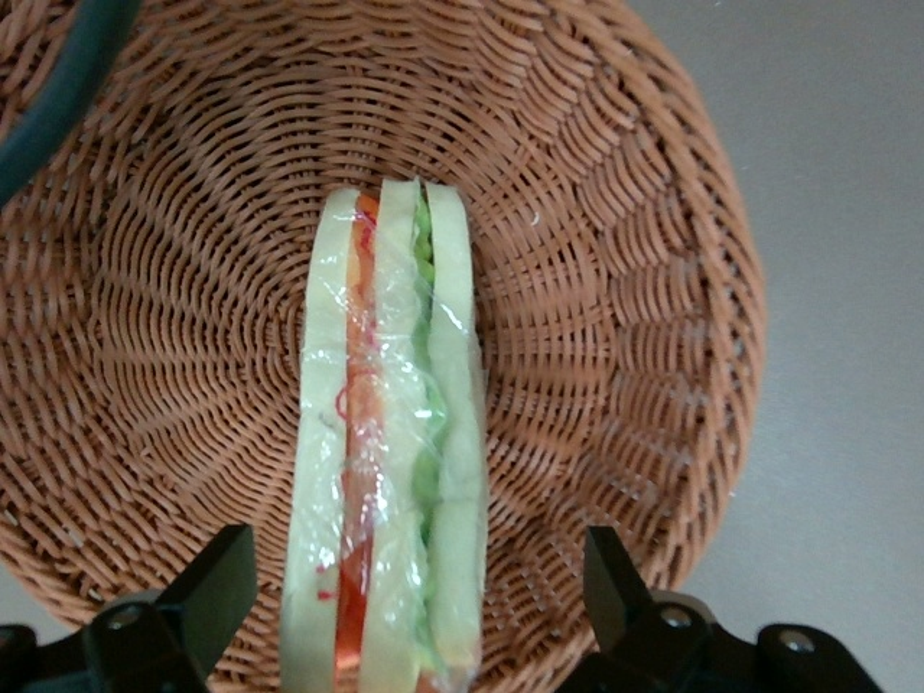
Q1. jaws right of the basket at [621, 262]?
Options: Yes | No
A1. No

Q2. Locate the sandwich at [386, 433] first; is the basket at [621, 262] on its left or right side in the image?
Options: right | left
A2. right

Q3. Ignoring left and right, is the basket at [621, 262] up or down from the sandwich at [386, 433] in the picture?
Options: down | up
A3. up

